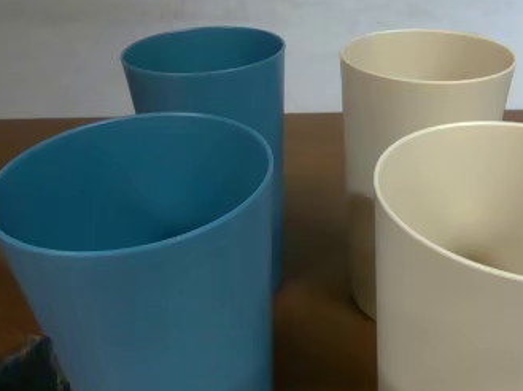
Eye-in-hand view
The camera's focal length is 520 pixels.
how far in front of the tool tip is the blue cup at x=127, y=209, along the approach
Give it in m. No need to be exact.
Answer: 0.11 m
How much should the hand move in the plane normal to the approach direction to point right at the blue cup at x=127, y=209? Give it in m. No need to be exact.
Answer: Left 0.07 m / down 0.03 m
